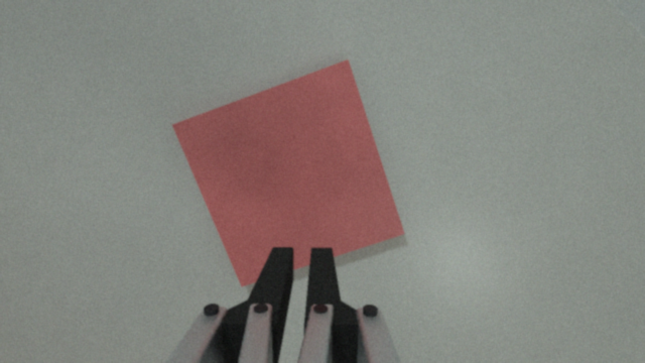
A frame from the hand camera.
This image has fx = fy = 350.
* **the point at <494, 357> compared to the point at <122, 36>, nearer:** point at <122, 36>
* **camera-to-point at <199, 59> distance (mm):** 207
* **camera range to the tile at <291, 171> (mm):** 212
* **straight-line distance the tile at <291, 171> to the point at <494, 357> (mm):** 187
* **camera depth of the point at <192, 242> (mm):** 230
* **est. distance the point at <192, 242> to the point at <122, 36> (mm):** 130
